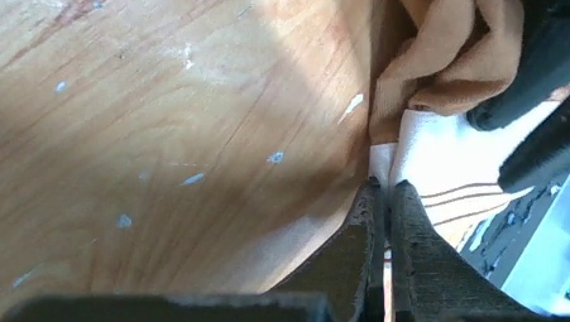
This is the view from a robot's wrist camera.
(1) From where the camera is, is the surface at (441,211) the more distant one compared to the surface at (475,310)?
Solution: yes
(2) How far is the surface at (105,99) from me, looking through this camera? Reply in plain English.
Solution: The depth is 8.7 cm.
(3) The surface at (15,57) — depth? Reply in plain English.
Solution: Somewhere near 7.6 cm.
